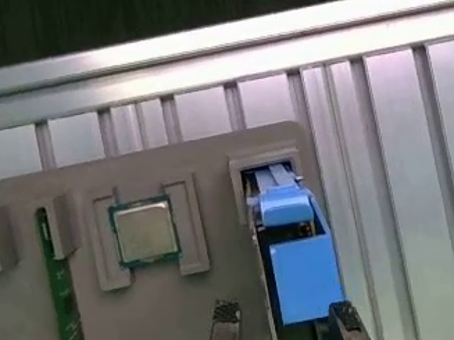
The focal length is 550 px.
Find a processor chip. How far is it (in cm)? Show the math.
Pixel: (142, 224)
Opposite edges: (139, 202), (150, 262)
Size in the image = √((150 − 139)² + (262 − 202)²) = 61 px
True size ≈ 3.5 cm
Distance = focal length × true size ÷ size in the image = 550 × 3.5 ÷ 61 = 31.6 cm
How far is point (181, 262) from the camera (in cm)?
31.7
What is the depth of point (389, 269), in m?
0.34
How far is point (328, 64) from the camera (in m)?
0.34
